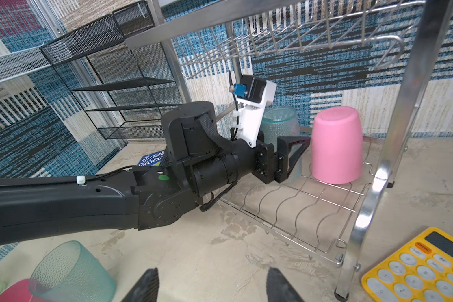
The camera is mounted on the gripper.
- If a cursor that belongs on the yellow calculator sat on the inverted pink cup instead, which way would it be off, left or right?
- left
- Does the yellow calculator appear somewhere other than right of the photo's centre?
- no
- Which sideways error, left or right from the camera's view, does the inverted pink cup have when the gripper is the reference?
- right
